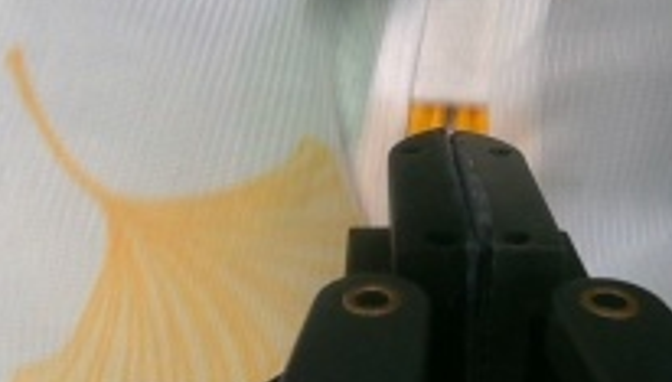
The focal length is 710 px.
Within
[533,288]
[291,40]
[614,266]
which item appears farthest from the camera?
[291,40]

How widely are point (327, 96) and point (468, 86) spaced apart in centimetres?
2.5

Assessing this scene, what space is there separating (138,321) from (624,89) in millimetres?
90

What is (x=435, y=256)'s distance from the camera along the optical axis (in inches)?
2.77

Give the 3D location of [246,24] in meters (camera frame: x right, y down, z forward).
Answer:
(-0.016, -0.031, 0.133)

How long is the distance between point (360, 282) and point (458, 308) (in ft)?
0.035

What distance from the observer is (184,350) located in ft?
0.367

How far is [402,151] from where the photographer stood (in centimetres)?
9.4

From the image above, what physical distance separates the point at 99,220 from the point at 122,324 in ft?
0.060

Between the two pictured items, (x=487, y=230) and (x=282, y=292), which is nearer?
(x=487, y=230)

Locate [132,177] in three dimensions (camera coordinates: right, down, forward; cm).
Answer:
(-3.4, -0.2, 12.3)

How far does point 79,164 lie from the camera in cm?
12.4

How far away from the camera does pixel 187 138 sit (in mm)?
125

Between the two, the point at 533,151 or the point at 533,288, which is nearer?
the point at 533,288

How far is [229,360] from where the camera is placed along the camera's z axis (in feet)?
0.363

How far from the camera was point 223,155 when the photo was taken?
124 millimetres

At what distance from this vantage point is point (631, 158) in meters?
0.119

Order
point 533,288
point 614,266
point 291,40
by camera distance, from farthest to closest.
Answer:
point 291,40 → point 614,266 → point 533,288

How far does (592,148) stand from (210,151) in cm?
6.6

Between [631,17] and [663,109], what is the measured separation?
0.017m

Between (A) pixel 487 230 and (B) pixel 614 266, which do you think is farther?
(B) pixel 614 266

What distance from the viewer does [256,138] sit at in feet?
0.410

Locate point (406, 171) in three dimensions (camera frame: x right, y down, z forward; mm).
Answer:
(9, -2, 88)
